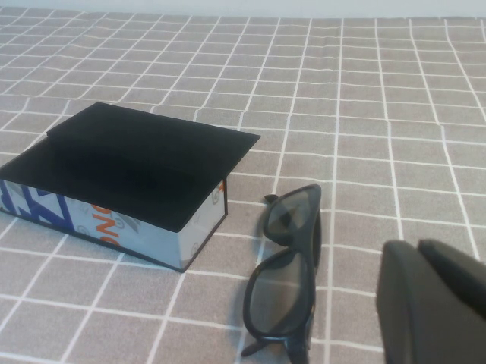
how far away is pixel (284, 46) from the camera in this shot
Reply in plain English.
From the lens, pixel (284, 46) is about 64.6 cm away.

Camera-wise, pixel (161, 251) or pixel (144, 149), which is closer? Reply in plain English.
For pixel (161, 251) versus pixel (144, 149), closer to the camera is pixel (161, 251).

Depth of pixel (254, 127) from the viewer? Reply in plain English.
From where the picture was taken, pixel (254, 127) is about 46.8 cm away.

